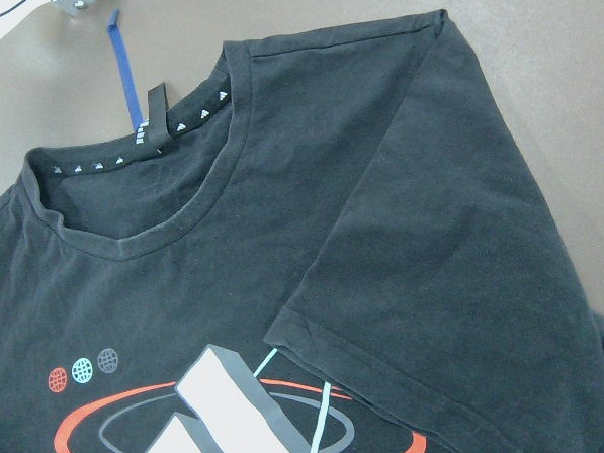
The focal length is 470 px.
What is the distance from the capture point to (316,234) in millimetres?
298

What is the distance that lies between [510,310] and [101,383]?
275 millimetres

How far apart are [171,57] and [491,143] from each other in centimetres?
24.5

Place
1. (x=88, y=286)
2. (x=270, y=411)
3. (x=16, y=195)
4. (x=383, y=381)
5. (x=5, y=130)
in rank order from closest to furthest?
(x=383, y=381), (x=270, y=411), (x=88, y=286), (x=16, y=195), (x=5, y=130)

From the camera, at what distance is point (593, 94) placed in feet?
0.853

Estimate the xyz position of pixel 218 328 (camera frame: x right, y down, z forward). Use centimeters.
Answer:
(-5.6, 6.7, 31.0)

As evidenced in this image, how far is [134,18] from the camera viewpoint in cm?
38.0

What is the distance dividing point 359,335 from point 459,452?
80 mm

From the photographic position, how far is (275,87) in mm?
321

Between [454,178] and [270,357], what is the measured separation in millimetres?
156

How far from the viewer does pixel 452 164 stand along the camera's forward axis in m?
0.267

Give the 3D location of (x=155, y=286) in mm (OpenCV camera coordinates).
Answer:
(-103, 42, 329)

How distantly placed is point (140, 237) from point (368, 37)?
0.681ft

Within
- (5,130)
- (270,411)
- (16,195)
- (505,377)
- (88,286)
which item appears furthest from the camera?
(5,130)

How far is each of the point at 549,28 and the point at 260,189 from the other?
0.201 meters

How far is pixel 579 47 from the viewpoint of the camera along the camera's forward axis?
10.50 inches

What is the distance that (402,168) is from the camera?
277 millimetres

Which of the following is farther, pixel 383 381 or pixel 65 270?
pixel 65 270

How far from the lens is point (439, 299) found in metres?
0.253

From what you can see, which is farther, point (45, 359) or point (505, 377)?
point (45, 359)

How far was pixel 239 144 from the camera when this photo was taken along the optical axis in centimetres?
32.5

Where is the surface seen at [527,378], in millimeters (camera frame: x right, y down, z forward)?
(111, 75, 228)

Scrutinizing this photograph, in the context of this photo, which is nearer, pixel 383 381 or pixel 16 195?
pixel 383 381
